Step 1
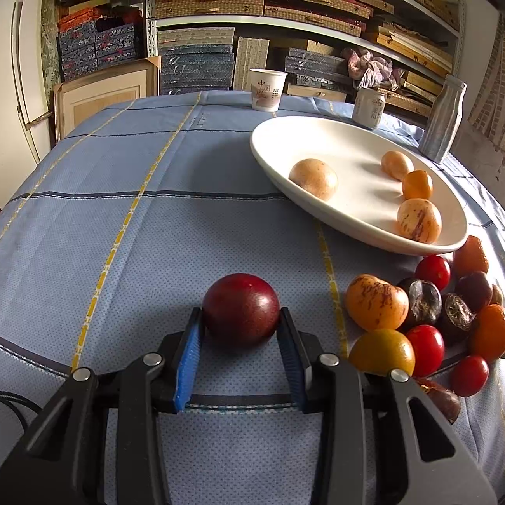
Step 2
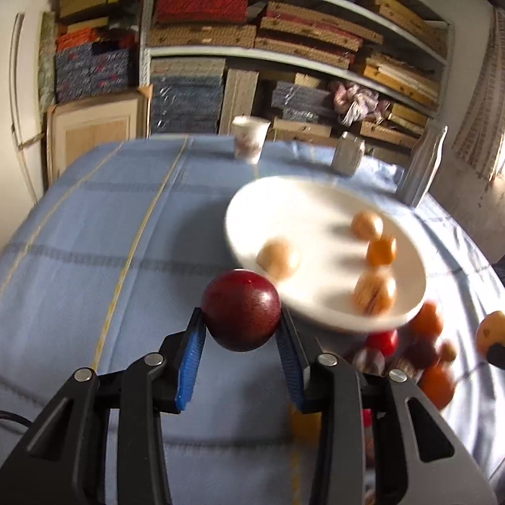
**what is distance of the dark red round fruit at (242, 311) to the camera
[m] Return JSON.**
{"value_m": 0.10}

